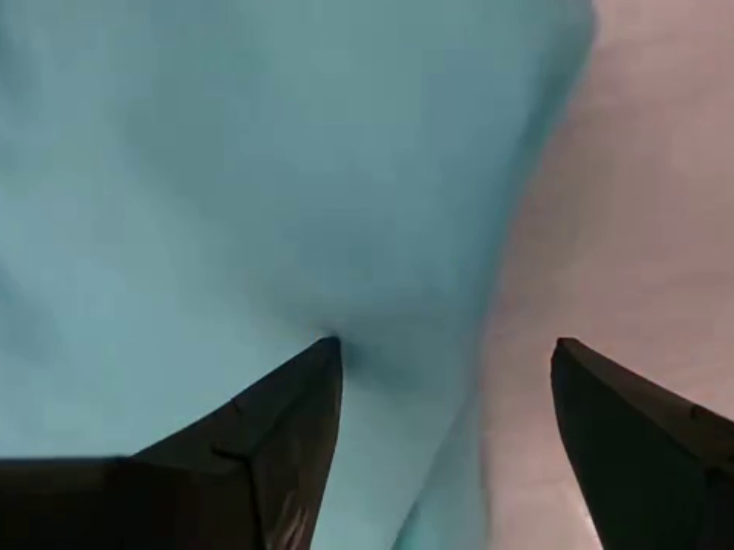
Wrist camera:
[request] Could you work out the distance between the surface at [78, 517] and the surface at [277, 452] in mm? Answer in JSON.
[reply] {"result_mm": 31}
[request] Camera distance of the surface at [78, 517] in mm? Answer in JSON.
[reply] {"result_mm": 37}
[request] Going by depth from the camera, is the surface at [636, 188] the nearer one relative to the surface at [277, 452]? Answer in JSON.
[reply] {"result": false}
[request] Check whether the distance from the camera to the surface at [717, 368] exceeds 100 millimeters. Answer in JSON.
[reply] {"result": true}
